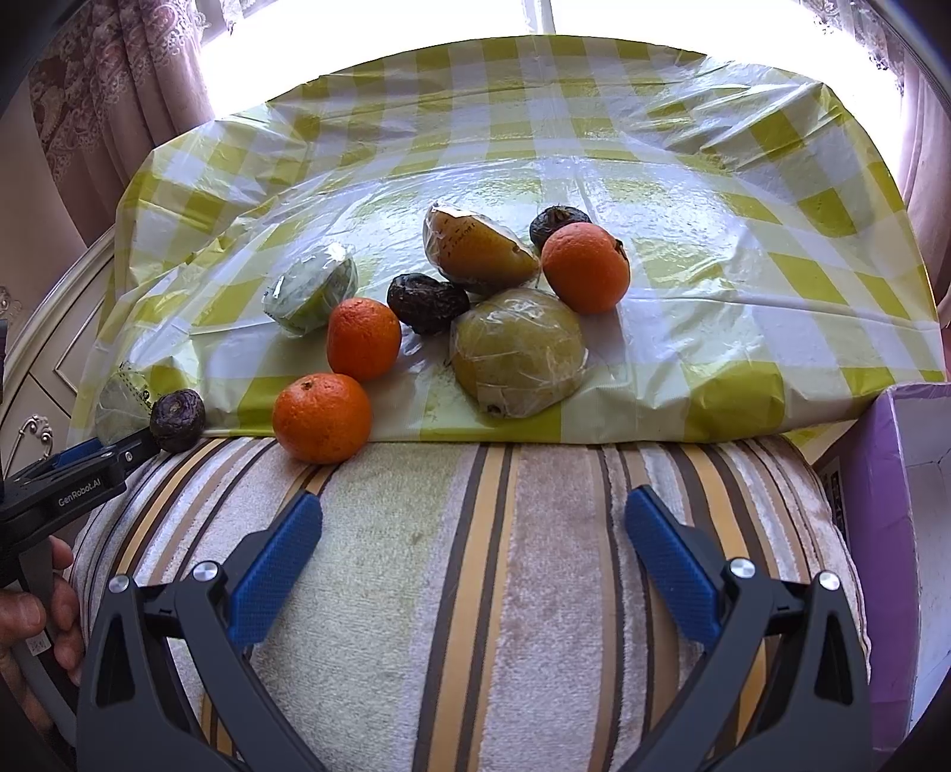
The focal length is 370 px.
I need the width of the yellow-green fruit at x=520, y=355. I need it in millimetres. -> Roughly 56 millimetres.
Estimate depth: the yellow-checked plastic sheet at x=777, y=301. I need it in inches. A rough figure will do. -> Roughly 6 inches.
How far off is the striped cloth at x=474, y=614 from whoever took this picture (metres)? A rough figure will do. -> Roughly 0.08 metres.
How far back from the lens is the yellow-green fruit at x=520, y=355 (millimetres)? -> Roughly 135 millimetres.
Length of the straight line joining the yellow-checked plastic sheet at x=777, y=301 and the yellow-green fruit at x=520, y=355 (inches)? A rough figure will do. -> Roughly 7 inches.
